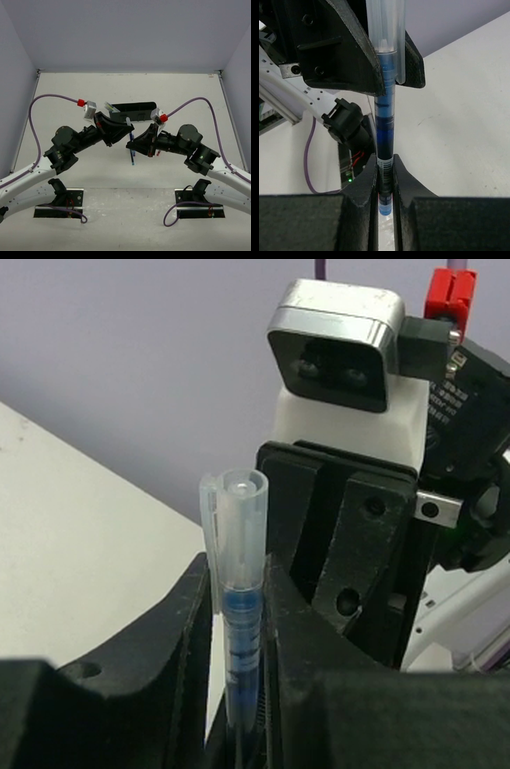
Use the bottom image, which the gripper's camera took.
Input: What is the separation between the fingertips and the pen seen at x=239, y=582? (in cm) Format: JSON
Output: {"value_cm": 1.9}
